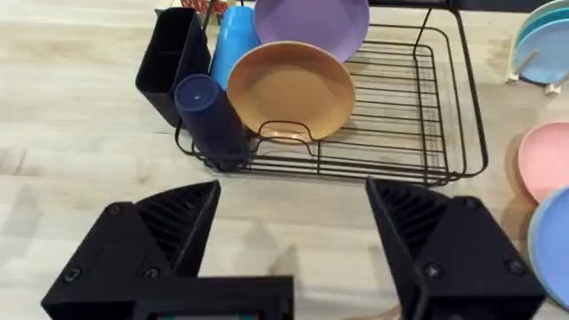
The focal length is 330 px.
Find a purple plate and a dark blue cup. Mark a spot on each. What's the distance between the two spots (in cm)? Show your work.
Purple plate: pixel (311, 22), depth: about 51.6 cm
Dark blue cup: pixel (209, 116), depth: about 37.2 cm
Difference in the image plane: about 20.9 cm
Depth difference = 51.6 - 37.2 = 14.4 cm
Straight-line distance = sqrt(difference in the image plane^2 + depth difference^2) = sqrt(20.9^2 + 14.4^2) = 25.4 cm
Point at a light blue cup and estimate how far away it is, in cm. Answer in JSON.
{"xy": [236, 44], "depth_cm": 49.9}
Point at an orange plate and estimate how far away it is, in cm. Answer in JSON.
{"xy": [289, 89], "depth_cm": 45.3}
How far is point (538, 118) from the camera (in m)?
0.54
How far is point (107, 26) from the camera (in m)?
0.64
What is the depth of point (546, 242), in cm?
42.7
